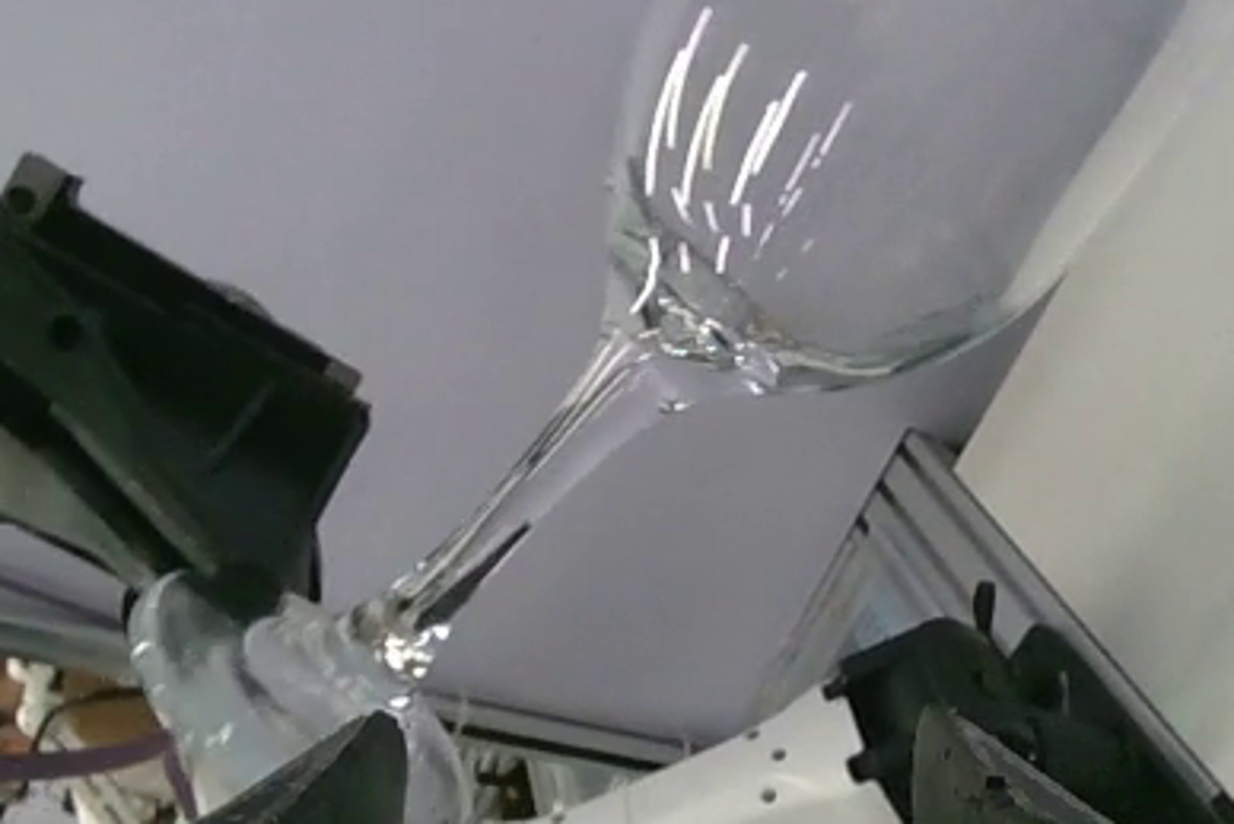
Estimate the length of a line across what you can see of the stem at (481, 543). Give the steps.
Physical size ≈ 7.3 cm
Edge pixels: (379, 658), (651, 354)
Size in pixels = √((651 - 379)² + (658 - 354)²) = 408 px
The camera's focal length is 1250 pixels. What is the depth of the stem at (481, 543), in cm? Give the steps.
Depth = focal length × physical size / size in pixels = 1250 × 7.3 / 408 = 22.4 cm
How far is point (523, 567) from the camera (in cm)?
83.1
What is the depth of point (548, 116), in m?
0.68
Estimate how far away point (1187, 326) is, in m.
0.64
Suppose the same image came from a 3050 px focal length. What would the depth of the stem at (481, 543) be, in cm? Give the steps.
Depth = focal length × physical size / size in pixels = 3050 × 7.3 / 408 = 54.6 cm
